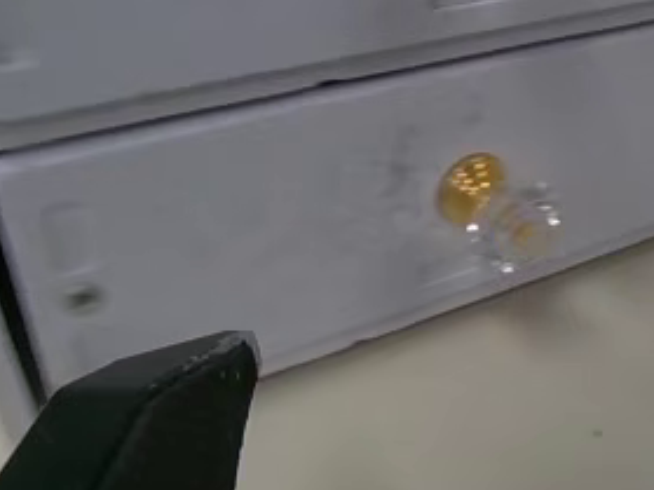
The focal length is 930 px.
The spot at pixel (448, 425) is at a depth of 6 in.
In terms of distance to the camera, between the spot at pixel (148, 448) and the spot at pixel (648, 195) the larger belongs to the spot at pixel (648, 195).
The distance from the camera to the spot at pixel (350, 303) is 6 in.
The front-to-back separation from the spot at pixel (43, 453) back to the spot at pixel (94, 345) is 3 in.
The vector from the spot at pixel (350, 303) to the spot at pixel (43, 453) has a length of 4 in.
